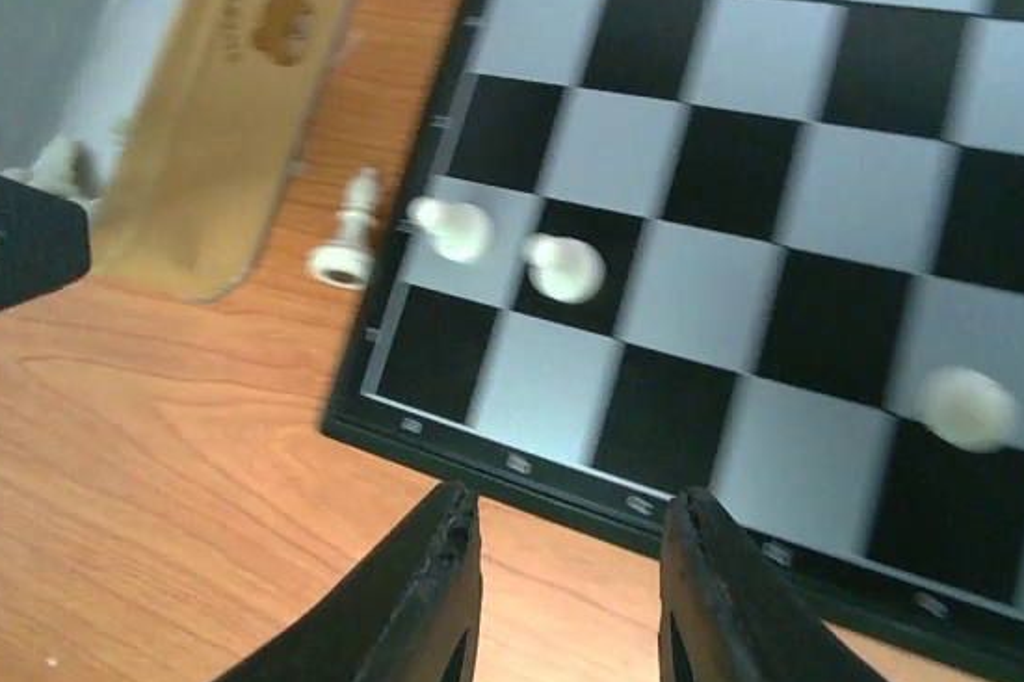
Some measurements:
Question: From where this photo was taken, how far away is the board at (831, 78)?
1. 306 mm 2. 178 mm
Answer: 2

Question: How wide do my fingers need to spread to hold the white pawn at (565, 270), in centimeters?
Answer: 1.9 cm

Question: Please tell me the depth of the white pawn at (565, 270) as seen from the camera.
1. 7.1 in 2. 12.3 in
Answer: 1

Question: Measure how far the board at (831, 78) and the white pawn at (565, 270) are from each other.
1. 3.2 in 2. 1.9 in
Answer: 1

